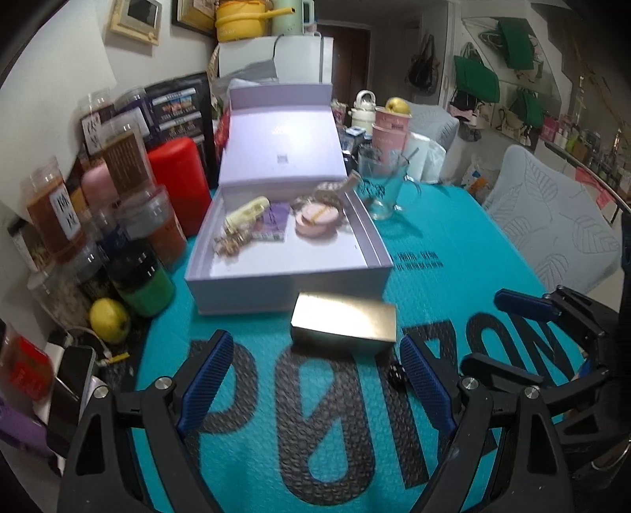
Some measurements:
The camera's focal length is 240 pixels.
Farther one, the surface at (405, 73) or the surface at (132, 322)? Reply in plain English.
The farther one is the surface at (405, 73).
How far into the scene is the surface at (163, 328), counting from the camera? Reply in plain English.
About 9.6 inches from the camera.
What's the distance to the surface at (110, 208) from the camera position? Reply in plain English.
Roughly 9.2 inches.
